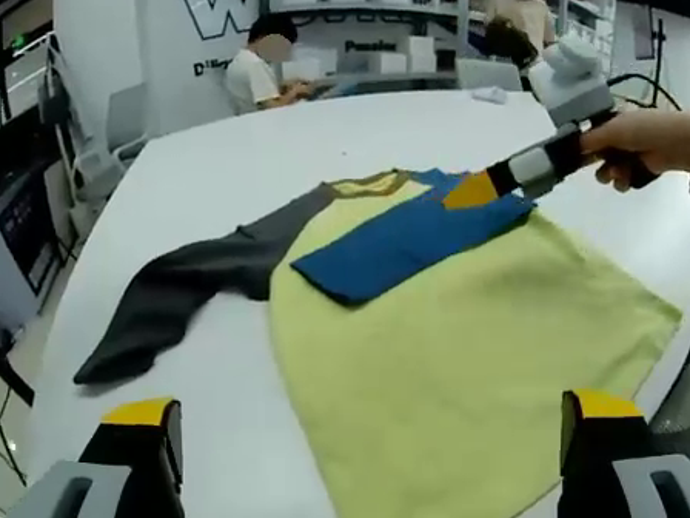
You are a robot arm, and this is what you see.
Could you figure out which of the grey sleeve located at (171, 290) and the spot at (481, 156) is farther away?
Between the grey sleeve located at (171, 290) and the spot at (481, 156), the object deeper in the scene is the spot at (481, 156).
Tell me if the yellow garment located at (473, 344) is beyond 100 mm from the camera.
yes
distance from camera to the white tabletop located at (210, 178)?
The estimated depth of the white tabletop located at (210, 178) from the camera is 547 mm.
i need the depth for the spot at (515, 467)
The spot at (515, 467) sits 152 mm from the camera.
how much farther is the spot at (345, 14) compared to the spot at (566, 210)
The front-to-back separation from the spot at (566, 210) back to the spot at (345, 14) is 1851 mm.
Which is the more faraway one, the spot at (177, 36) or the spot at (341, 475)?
Depth comparison of the spot at (177, 36) and the spot at (341, 475): the farther is the spot at (177, 36).
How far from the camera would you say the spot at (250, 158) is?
The distance from the camera to the spot at (250, 158) comes out to 609 mm.
